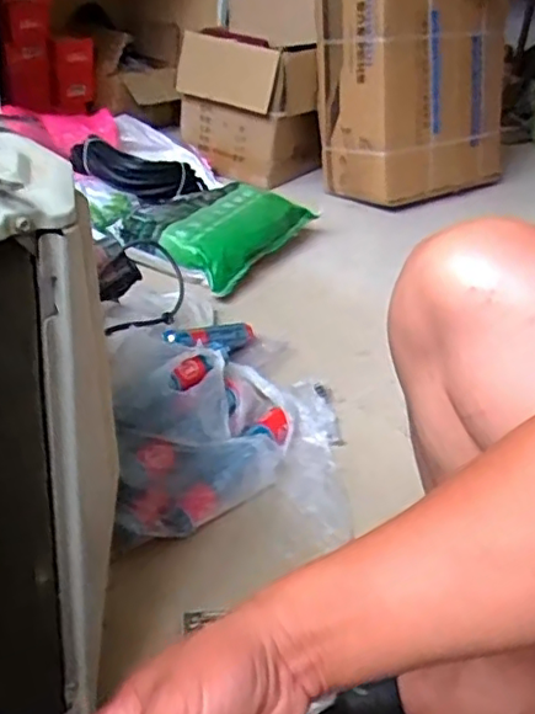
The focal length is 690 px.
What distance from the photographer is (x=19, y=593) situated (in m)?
0.54

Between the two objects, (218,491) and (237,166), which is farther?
(237,166)

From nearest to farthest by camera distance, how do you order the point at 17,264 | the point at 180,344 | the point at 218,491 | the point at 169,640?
the point at 17,264
the point at 169,640
the point at 218,491
the point at 180,344

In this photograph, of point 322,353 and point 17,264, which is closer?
point 17,264

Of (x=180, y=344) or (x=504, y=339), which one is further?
(x=180, y=344)

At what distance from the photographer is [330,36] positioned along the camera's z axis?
185.9 cm

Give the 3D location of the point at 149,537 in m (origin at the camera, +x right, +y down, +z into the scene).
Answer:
(-0.145, 0.221, 0.863)

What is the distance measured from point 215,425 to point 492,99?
1.67m

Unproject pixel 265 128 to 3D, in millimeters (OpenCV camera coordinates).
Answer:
(-7, -638, 1910)

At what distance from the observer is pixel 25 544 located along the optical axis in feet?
1.71

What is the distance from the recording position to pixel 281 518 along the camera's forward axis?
915 mm

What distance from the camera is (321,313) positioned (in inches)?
56.22

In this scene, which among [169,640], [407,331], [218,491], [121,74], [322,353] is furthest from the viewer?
[121,74]

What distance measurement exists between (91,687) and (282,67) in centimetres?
164.8

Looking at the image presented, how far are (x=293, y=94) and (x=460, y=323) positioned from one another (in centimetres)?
160.6

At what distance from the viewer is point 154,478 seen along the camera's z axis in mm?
880

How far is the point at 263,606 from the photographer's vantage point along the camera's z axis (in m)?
0.41

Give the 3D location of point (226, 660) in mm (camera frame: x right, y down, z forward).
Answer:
(-21, 158, 371)

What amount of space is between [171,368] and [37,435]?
47.8 cm

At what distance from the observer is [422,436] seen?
553mm

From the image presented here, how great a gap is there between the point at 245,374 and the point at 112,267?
0.837ft

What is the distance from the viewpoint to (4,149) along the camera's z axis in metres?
0.44

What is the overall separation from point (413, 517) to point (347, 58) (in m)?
1.70
